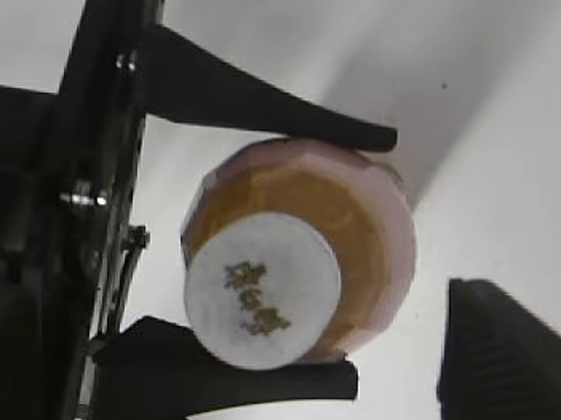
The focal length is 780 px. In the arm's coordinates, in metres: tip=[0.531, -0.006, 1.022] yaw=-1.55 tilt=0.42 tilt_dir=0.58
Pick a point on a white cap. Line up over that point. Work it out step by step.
White cap: at (266, 278)
Where the gripper would land: (275, 298)
Gap right in the picture ≈ -0.003 m
Gap up in the picture ≈ 0.003 m
Picture right, in the arm's axes = (cos(yaw), sin(yaw)) = (cos(-1.55), sin(-1.55)) = (0.021, -1.000)
Picture up, in the arm's axes = (-sin(yaw), cos(yaw)) = (1.000, 0.021)
Move = gap right × picture right + gap up × picture up = -0.003 × (0.021, -1.000) + 0.003 × (1.000, 0.021) = (0.003, 0.003) m
Goal = tip + move = (0.531, -0.006) + (0.003, 0.003) = (0.534, -0.003) m
Distance to move = √(0.003² + 0.003²) = 0.004 m
Lined up to begin with (within 0.02 m)? 0.004 < 0.02, so yes
